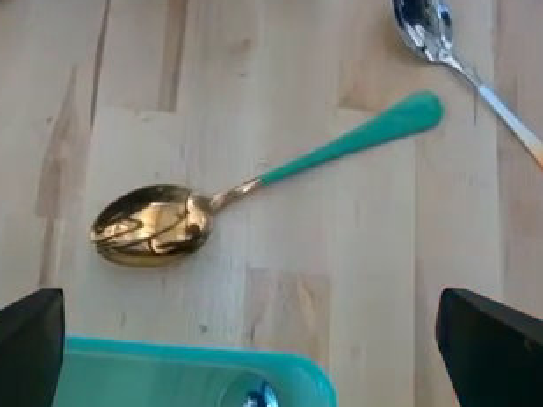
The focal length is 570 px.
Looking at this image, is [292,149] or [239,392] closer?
[239,392]

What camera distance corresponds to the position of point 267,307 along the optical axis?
0.941 feet

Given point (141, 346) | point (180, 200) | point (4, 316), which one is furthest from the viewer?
point (180, 200)

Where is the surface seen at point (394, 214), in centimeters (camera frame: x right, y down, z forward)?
(6.3, 0.6, 30.9)

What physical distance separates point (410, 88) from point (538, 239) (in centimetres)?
10.6

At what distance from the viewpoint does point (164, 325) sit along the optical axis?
276 millimetres

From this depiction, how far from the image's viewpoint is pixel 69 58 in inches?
11.88

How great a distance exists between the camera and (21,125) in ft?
0.95

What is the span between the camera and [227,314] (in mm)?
283

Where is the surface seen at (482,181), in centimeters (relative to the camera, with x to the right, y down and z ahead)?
(11.2, -1.2, 32.2)

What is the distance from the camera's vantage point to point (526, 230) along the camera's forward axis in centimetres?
31.9

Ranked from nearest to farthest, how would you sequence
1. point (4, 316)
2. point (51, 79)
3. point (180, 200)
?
point (4, 316)
point (180, 200)
point (51, 79)

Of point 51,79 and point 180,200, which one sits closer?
point 180,200

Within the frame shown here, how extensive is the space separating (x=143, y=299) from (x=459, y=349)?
0.657 feet

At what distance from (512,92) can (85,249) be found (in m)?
0.25

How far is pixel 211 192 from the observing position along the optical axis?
29.7 cm

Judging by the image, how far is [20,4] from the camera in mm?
305

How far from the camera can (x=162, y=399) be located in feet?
0.87

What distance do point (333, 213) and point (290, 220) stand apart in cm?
2.3

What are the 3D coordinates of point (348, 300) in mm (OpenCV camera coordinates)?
(38, 50, 294)

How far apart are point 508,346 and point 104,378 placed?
21.9cm

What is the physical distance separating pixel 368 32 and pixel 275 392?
0.671 feet

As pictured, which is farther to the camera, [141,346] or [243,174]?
[243,174]
